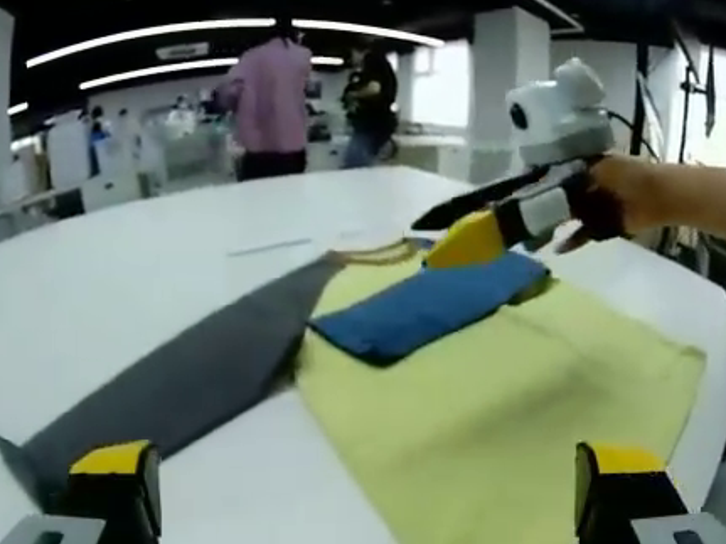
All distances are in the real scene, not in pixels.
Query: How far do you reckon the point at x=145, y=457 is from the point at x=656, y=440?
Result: 309 mm
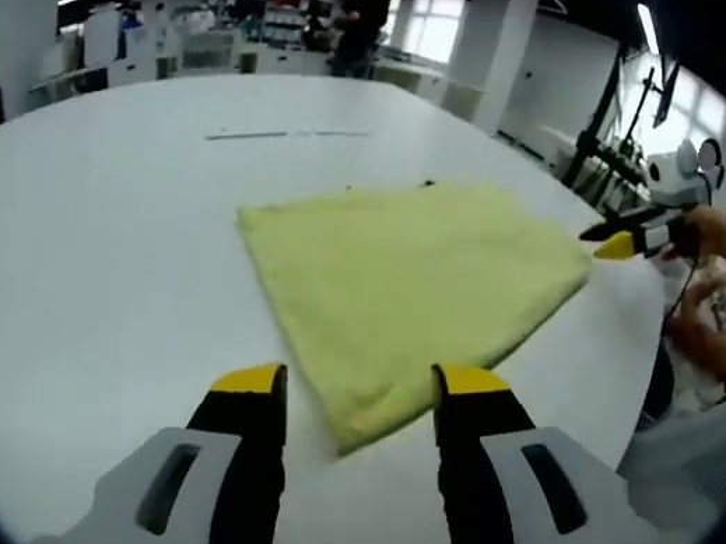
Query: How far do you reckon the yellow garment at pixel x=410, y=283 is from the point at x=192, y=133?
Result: 385 mm
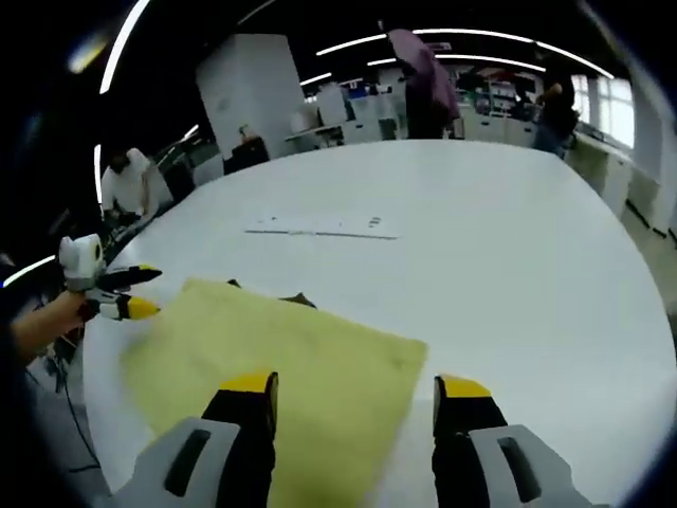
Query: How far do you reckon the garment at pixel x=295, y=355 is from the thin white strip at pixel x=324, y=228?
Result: 201 mm
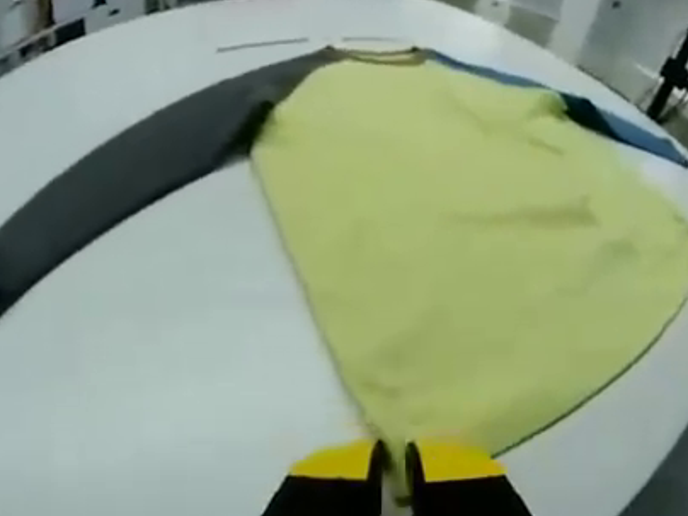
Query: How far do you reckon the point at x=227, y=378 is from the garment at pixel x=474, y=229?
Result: 146 mm
